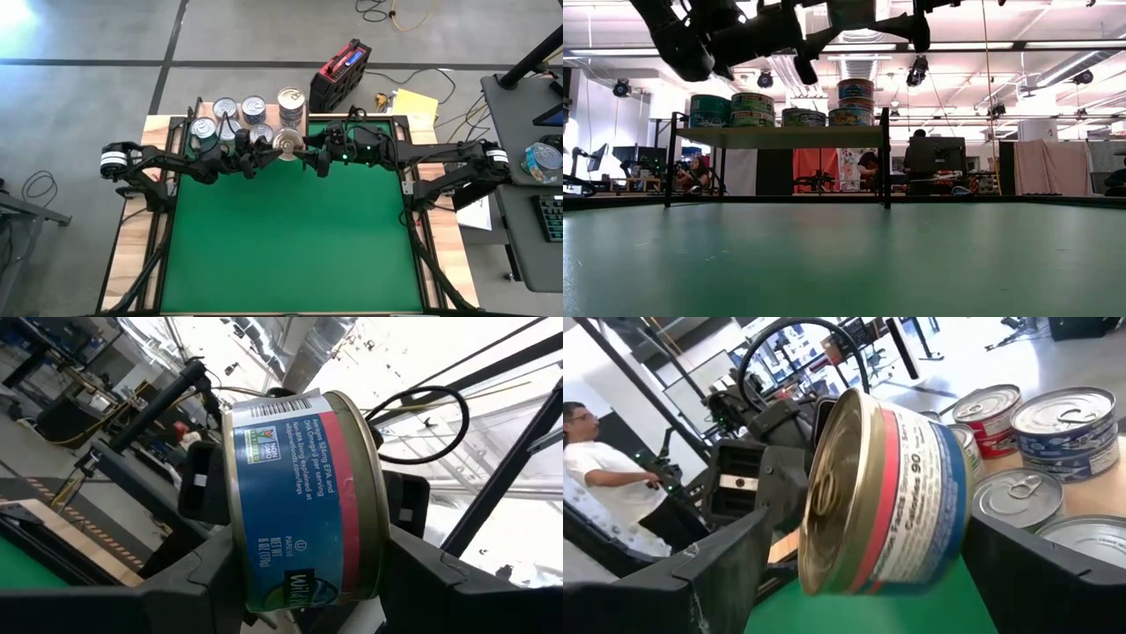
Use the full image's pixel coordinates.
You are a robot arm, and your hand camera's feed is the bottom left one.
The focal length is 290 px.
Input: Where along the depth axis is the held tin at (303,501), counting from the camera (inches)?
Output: approx. 3.2in
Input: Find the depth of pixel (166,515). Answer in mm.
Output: approx. 856mm
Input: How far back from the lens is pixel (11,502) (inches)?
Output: approx. 20.8in
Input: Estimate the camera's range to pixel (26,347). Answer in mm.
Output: approx. 3638mm
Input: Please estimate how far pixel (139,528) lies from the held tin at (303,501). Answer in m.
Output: approx. 3.507m
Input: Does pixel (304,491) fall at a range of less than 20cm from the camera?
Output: yes
